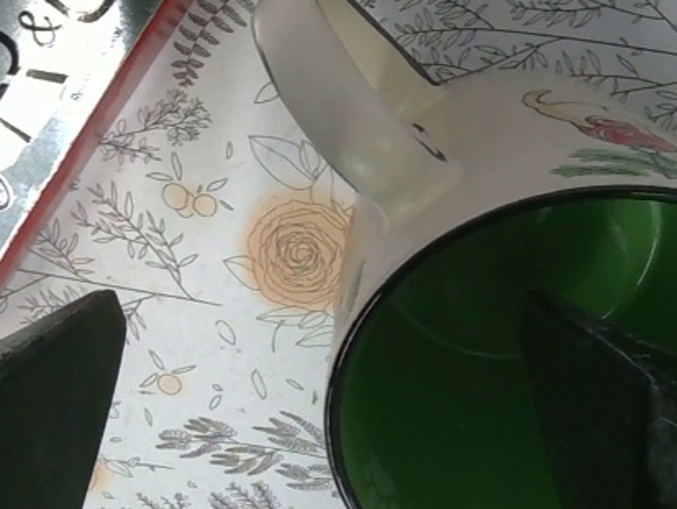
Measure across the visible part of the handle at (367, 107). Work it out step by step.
True size ≈ 5.4 cm
Edges: (259, 1), (448, 188)
Apparent size = √((448 − 259)² + (188 − 1)²) = 266 px
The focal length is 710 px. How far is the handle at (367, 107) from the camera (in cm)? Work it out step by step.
Depth = focal length × true size / apparent size = 710 × 5.4 / 266 = 14.4 cm
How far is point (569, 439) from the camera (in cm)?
12.0
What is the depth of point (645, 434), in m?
0.09
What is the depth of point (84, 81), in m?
0.19
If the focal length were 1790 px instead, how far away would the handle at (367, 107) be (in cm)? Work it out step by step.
Depth = focal length × true size / apparent size = 1790 × 5.4 / 266 = 36.3 cm
